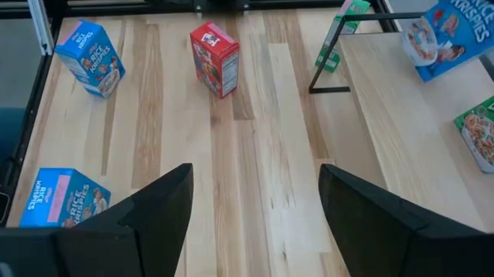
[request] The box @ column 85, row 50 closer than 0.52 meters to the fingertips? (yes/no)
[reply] yes
